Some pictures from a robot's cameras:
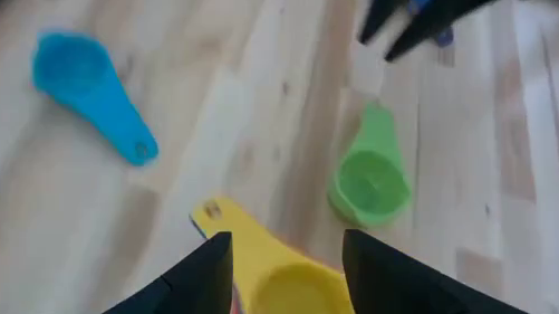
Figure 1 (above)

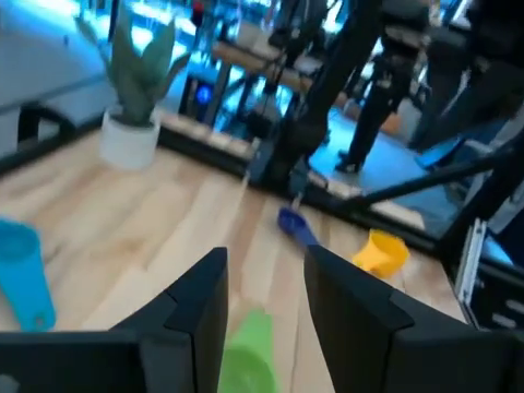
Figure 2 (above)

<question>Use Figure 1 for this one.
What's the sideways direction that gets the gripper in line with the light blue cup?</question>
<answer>Left.</answer>
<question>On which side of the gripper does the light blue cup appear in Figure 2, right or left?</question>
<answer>Left.</answer>
